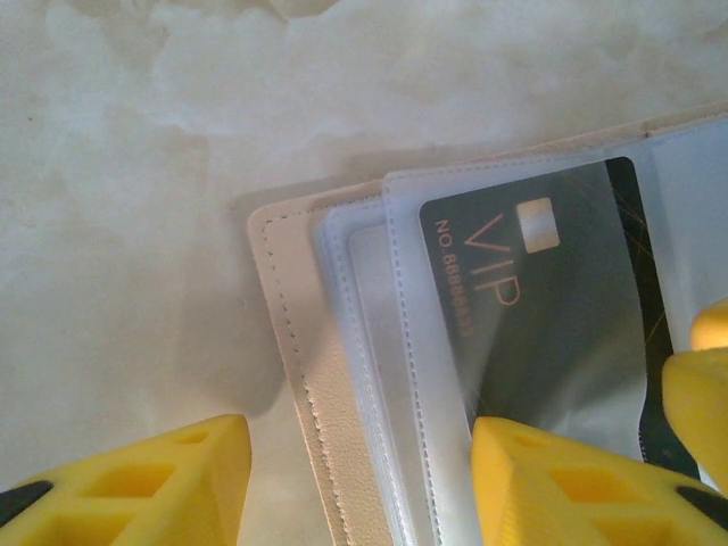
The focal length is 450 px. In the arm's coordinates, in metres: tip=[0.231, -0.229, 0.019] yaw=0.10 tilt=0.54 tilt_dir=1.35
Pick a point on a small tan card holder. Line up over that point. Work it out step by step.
Small tan card holder: at (281, 228)
Going straight down, the gripper lands at: (353, 429)
Error right in the picture ~ -0.017 m
Error up in the picture ~ 0.046 m
Picture right, in the arm's axes = (cos(yaw), sin(yaw)) = (cos(0.10), sin(0.10)) = (0.995, 0.100)
Picture up, in the arm's axes = (-sin(yaw), cos(yaw)) = (-0.100, 0.995)
Move = error right * picture right + error up * picture up = -0.017 * (0.995, 0.100) + 0.046 * (-0.100, 0.995) = (-0.022, 0.044) m
Target = tip + move = (0.231, -0.229) + (-0.022, 0.044) = (0.209, -0.185) m
Length of the move = sqrt((-0.022)**2 + 0.044**2) = 0.049 m
Lined up to begin with (within 0.02 m)? 0.049 >= 0.02, so no
